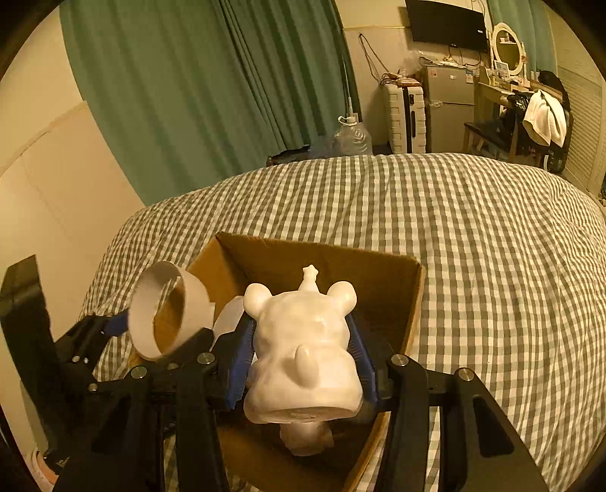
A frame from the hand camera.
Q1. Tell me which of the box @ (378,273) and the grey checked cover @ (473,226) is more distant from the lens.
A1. grey checked cover

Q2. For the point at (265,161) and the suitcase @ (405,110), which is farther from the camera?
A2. point at (265,161)

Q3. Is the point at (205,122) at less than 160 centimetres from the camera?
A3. yep

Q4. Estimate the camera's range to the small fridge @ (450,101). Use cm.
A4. 119.6

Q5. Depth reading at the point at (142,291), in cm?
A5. 17.4

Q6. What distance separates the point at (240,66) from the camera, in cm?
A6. 153.9

